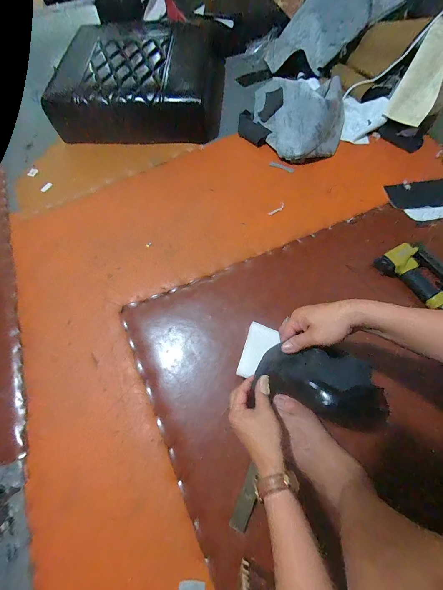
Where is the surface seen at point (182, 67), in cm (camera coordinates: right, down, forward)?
(-12.8, -73.8, 76.8)

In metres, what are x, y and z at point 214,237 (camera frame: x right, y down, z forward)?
(-0.019, -0.162, 0.665)

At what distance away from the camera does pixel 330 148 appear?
753 millimetres

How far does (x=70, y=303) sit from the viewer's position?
0.603 metres

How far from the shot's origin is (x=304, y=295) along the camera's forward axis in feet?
1.977

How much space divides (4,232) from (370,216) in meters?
1.084

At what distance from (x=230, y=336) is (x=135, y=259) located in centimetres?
34.3

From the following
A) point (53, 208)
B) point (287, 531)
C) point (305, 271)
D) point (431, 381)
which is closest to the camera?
point (287, 531)

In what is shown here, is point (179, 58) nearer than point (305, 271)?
No

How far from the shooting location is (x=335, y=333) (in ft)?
1.160

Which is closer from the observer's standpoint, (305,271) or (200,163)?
(305,271)

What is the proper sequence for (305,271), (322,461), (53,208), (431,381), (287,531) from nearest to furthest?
(287,531), (322,461), (431,381), (305,271), (53,208)

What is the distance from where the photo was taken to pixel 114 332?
22.82 inches

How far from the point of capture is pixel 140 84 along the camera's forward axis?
73.8 centimetres

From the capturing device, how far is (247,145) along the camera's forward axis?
0.800 metres

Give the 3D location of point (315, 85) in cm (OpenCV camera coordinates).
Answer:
(34.8, -77.9, 88.0)

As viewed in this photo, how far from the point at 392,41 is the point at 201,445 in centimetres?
150.5

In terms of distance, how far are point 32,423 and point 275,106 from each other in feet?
3.728

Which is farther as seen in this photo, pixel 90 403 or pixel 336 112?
pixel 336 112

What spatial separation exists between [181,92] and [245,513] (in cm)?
107.6

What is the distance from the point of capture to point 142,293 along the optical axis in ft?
2.052

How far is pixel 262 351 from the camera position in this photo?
1.496 ft

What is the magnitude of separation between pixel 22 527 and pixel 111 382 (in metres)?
0.270
